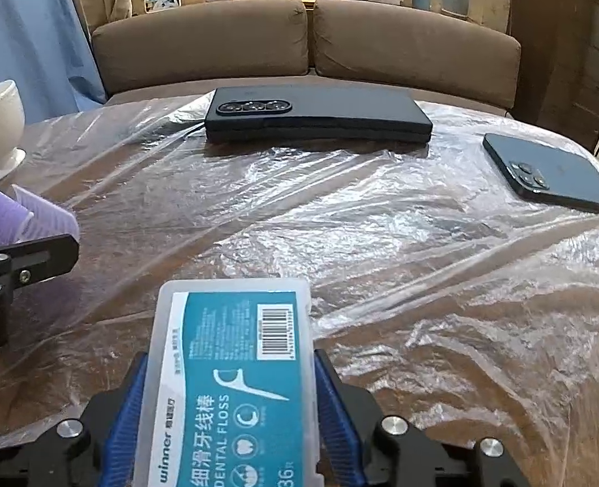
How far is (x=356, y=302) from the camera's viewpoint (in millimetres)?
149

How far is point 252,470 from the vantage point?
77 millimetres

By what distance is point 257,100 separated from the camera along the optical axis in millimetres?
236

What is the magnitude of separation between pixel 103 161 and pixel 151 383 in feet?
0.629

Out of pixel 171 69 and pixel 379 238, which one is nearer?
pixel 379 238

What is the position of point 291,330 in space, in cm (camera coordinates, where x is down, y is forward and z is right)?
(2.7, 10.8, -0.2)

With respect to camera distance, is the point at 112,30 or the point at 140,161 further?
the point at 112,30

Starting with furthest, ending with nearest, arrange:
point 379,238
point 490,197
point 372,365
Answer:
point 490,197
point 379,238
point 372,365

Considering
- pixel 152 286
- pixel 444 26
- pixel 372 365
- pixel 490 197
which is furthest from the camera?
pixel 444 26

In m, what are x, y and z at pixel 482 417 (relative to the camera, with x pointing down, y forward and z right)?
(0.065, 0.114, 0.077)

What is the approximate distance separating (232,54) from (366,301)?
143.9cm

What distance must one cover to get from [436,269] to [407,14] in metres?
1.457

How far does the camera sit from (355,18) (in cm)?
120.7

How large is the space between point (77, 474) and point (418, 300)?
0.468ft

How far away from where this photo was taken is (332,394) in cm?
8.8

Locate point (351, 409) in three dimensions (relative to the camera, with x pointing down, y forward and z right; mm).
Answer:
(41, 81, 15)

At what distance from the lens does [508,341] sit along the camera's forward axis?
0.450 ft

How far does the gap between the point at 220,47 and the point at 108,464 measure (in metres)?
1.523

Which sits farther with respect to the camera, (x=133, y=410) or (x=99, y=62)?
(x=99, y=62)

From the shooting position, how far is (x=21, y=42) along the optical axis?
797mm

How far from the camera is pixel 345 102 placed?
0.239m

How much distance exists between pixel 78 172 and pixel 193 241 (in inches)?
4.91

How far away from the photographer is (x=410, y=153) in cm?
22.8
